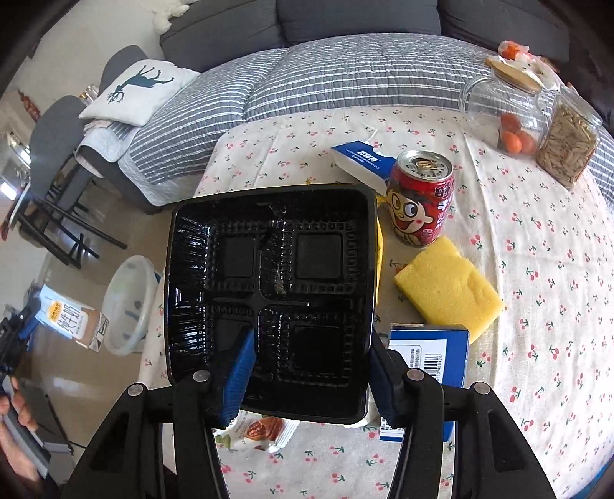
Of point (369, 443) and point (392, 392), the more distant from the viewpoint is point (369, 443).
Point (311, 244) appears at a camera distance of 129 millimeters.
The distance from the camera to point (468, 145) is 245 millimeters.
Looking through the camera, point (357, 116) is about 319 millimeters away.
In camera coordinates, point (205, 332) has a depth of 139 millimeters.
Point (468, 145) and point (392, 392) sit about 344 millimeters from each other.
